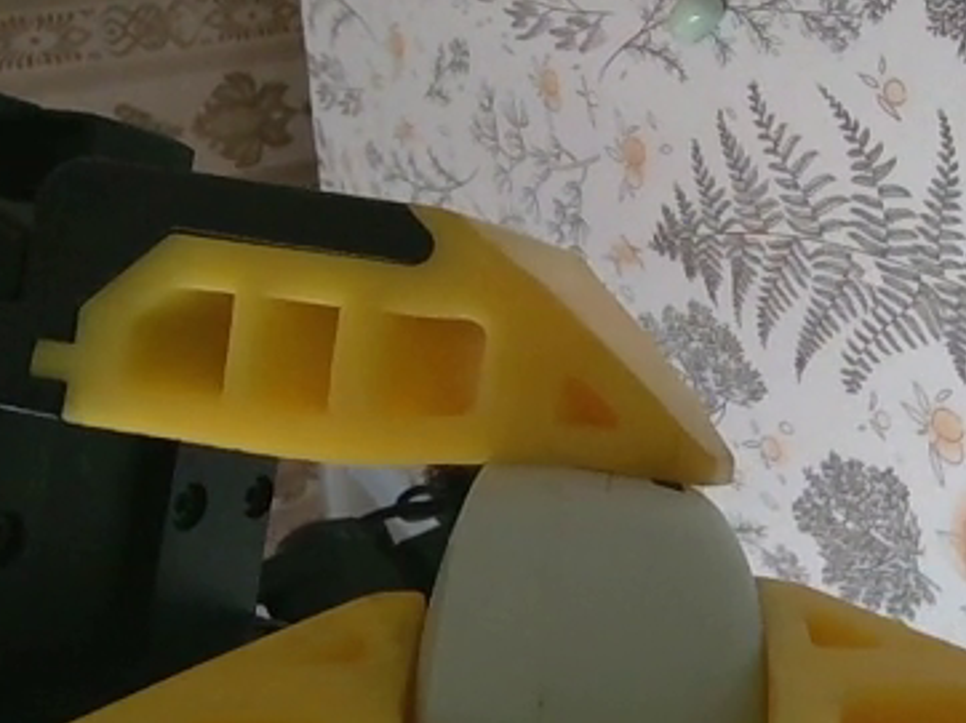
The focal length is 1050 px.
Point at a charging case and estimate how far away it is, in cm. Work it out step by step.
Location: (569, 593)
Opposite edges: (417, 676), (761, 676)
Size in the image = 761 - 417 = 344 px
Real size ~ 2.5 cm
Distance from the camera = focal length * real size / size in the image = 1050 * 2.5 / 344 = 7.6 cm
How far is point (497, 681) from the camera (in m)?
0.071
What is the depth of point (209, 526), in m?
0.143
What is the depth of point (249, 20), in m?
0.706
